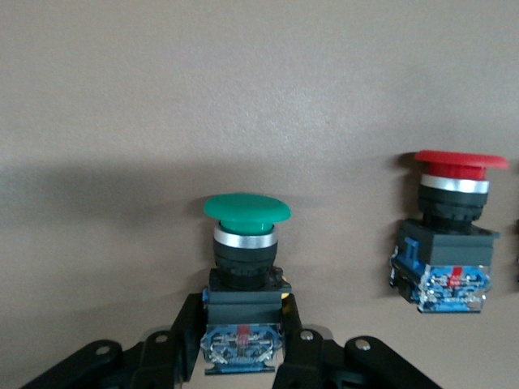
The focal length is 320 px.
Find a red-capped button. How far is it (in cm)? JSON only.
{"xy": [446, 164], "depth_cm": 14.2}
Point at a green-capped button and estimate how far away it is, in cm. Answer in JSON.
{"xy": [246, 214], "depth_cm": 12.7}
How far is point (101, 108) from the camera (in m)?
0.140
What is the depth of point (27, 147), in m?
0.138
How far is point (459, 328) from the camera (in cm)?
18.2
